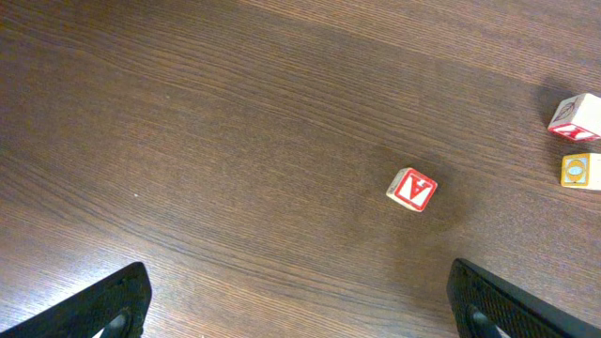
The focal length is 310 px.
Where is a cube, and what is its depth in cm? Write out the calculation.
Location: (412, 191)
Opposite edges: (393, 178), (429, 199)
Span in the image = √((429 − 393)² + (199 − 178)²) = 42 px
True span ≈ 3.6 cm
Distance = focal length × true span / span in the image = 310 × 3.6 / 42 = 26.6 cm
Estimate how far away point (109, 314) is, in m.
0.075
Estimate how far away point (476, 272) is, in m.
0.083
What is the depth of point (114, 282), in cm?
7.8
